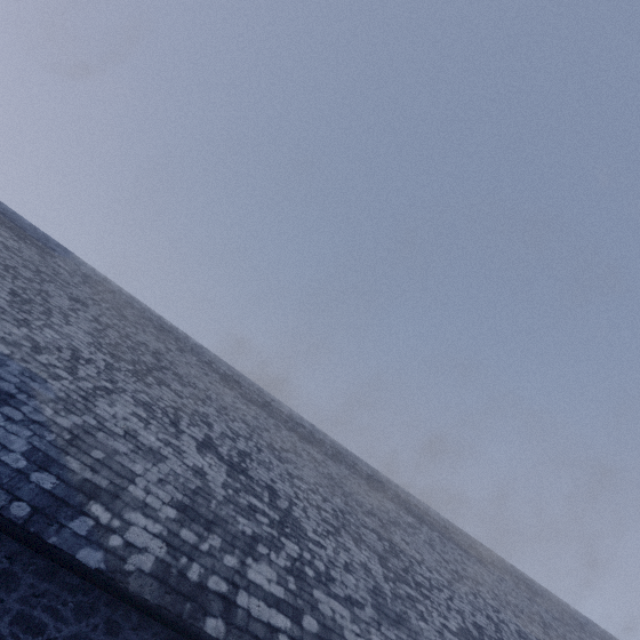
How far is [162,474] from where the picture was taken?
717 cm

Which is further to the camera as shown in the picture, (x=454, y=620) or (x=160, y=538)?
(x=454, y=620)

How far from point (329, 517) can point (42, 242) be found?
12.8 metres

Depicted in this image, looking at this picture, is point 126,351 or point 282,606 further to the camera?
point 126,351

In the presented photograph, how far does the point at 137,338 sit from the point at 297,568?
7.92 meters

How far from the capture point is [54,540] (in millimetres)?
4973

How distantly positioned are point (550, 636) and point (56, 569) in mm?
15461

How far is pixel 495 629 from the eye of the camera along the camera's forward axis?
10050mm

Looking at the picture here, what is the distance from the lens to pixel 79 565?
194 inches

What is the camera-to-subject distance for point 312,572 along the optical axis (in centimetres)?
746

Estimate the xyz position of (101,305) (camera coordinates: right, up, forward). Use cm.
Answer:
(-674, 37, 1170)

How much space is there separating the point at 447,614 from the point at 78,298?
13561mm

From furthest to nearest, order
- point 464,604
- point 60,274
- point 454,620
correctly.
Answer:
point 60,274 → point 464,604 → point 454,620

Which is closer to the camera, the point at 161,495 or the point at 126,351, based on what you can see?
the point at 161,495

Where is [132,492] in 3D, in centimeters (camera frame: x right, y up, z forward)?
(-326, -304, 641)

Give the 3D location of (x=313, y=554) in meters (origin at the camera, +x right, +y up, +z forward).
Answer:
(-0.12, -5.29, 7.96)

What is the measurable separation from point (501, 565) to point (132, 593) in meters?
15.5

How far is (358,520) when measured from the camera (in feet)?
34.9

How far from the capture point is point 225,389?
491 inches

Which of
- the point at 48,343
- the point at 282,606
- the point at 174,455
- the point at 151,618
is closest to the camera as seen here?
the point at 151,618

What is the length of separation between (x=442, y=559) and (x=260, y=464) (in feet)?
24.6

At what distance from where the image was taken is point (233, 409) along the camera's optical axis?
11533 millimetres

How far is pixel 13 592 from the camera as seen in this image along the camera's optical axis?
4.72m
